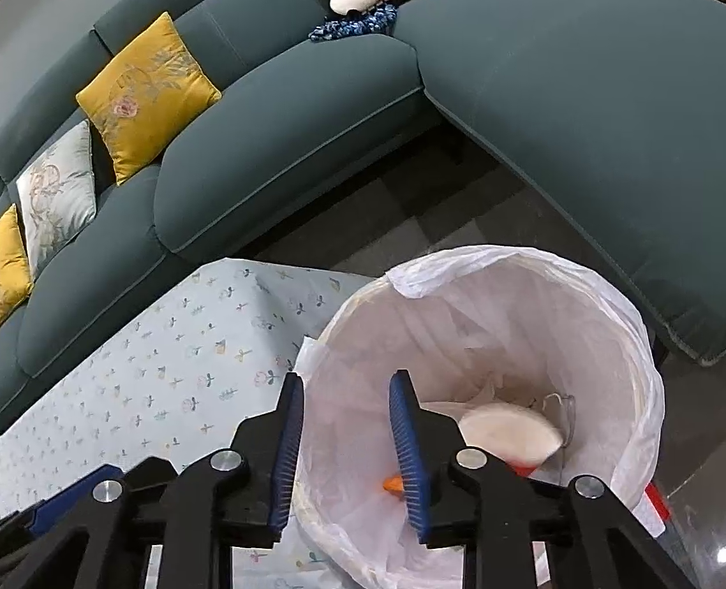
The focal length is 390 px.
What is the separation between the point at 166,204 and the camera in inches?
32.16

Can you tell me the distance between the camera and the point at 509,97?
0.509m

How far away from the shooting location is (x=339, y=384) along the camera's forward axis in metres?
0.324

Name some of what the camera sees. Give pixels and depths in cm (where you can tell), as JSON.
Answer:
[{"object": "orange scrap", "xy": [393, 483]}, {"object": "bin", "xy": [585, 319], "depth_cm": 25.1}]

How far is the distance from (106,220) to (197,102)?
0.419m

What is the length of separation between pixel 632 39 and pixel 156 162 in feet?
4.005

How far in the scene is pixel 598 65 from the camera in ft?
1.421

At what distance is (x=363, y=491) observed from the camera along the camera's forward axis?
0.965 feet

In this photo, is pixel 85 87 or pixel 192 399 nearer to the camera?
pixel 192 399

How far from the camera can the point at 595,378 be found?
269 mm

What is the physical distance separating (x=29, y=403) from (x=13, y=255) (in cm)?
55.1

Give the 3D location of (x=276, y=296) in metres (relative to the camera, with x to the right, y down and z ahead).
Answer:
(-0.099, 0.002, 0.446)

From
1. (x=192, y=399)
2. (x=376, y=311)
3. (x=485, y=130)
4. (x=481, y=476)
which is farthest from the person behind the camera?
(x=485, y=130)

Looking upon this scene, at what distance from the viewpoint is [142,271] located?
0.837 m

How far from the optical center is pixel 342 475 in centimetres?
28.9

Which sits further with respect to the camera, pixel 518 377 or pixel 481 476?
pixel 518 377

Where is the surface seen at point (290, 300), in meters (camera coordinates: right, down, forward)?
(-0.085, 0.007, 0.463)

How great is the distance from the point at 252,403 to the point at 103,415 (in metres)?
0.270
